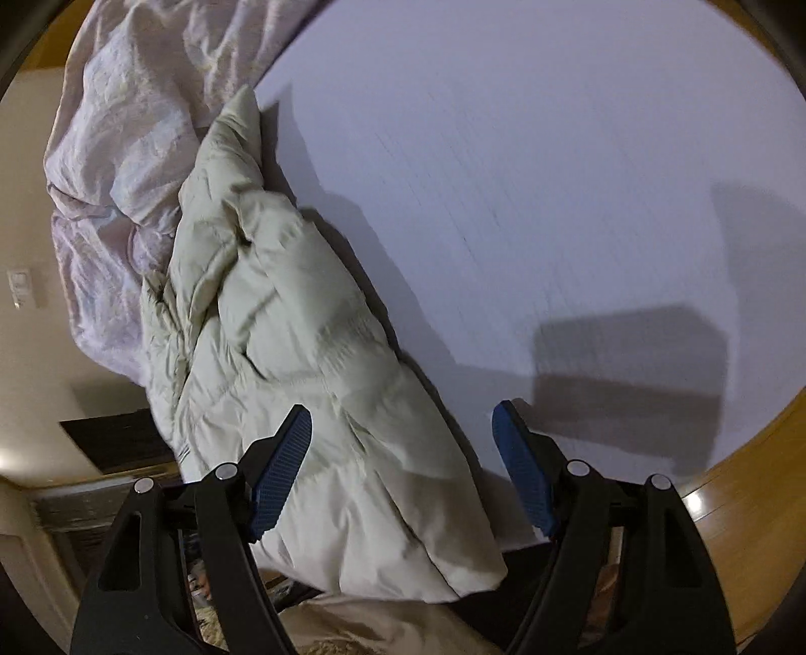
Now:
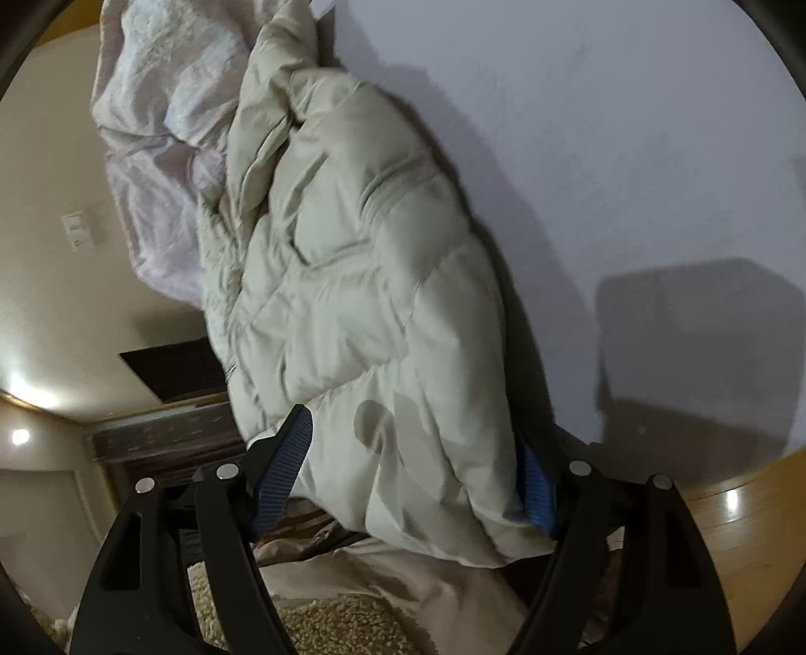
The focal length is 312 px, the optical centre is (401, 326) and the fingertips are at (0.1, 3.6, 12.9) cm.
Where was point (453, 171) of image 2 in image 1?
[382, 312]
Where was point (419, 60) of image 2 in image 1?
[354, 196]
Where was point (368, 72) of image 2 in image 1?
[308, 195]
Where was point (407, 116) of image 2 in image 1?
[343, 259]
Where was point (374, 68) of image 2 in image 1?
[313, 192]
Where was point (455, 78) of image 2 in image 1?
[385, 222]
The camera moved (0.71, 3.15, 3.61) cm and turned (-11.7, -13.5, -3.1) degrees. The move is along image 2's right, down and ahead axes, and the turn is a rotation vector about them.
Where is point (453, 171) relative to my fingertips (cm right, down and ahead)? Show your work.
In image 1: (382, 312)
Lens distortion: too large to triangulate
Depth by eye ≈ 13.6 cm
Right of the camera ≈ 2.5 cm
Down from the camera ≈ -7.5 cm
From the fingertips = (right, down, depth) − fingertips = (2.5, -7.5, 13.6) − (0.1, 3.6, 12.9) = (2.4, -11.1, 0.7) cm
If I closed now, would that point be between the fingertips? no
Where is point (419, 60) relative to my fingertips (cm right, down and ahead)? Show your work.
In image 1: (354, 196)
Lens distortion: too large to triangulate
Depth by eye ≈ 13.1 cm
Right of the camera ≈ 1.0 cm
Down from the camera ≈ -15.4 cm
From the fingertips = (right, down, depth) − fingertips = (1.0, -15.4, 13.1) − (0.1, 3.6, 12.9) = (0.9, -19.0, 0.2) cm
If I closed now, would that point be between the fingertips? no
